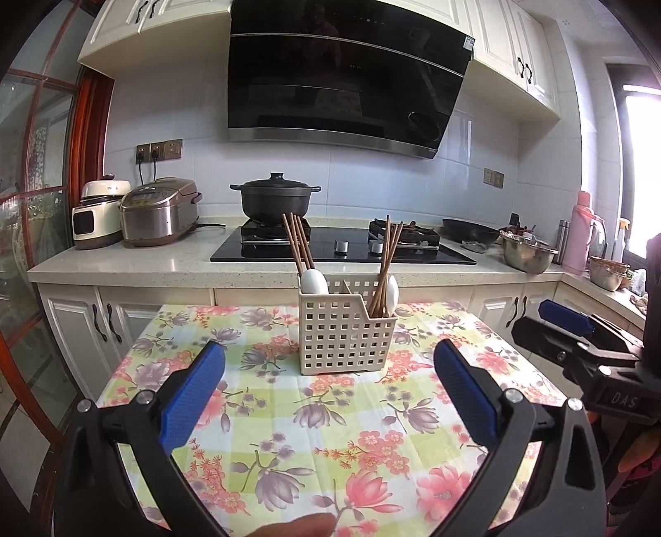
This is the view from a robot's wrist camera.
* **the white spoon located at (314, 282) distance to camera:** 337 mm
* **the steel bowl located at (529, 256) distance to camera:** 687 mm
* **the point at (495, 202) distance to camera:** 1248 mm
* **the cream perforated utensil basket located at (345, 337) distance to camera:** 367 mm
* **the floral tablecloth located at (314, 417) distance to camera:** 304 mm
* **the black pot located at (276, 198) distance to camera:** 707 mm
